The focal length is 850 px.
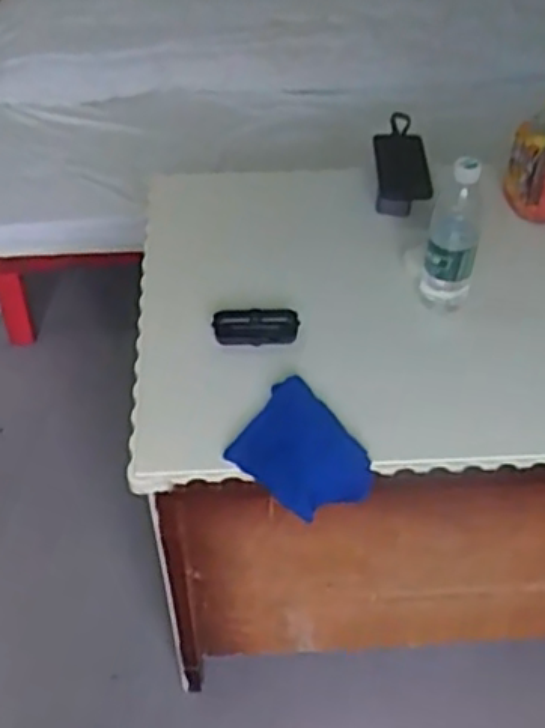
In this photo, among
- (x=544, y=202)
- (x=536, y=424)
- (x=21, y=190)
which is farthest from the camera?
(x=21, y=190)

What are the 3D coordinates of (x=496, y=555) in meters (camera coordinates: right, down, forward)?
(0.301, 0.257, 1.162)

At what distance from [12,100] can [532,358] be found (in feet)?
4.04

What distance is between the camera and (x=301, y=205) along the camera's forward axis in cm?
121.3

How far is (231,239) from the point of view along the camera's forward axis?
1.23 metres

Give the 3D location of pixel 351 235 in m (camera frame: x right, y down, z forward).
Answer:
(0.114, -0.185, 1.212)

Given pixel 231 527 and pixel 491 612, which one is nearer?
pixel 231 527

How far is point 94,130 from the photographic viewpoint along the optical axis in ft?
5.79

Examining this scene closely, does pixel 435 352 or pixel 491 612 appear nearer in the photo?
pixel 435 352

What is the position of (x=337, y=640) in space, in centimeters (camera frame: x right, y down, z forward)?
(9.9, 41.7, 131.7)

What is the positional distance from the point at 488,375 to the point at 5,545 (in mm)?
950

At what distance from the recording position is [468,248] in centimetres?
102.7

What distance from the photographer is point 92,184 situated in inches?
68.34

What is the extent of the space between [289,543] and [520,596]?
370mm

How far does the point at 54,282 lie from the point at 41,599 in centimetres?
80.8

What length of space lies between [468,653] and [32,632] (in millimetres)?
731

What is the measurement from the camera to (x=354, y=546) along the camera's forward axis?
1.11 meters

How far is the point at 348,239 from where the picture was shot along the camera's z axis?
1.21 meters

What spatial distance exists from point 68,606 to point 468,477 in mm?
819

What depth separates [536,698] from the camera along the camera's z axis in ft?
4.45

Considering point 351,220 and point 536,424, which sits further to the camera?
point 351,220

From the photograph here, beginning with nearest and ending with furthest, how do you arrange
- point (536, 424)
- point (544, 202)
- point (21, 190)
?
point (536, 424)
point (544, 202)
point (21, 190)

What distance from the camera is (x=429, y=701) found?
1.32 m
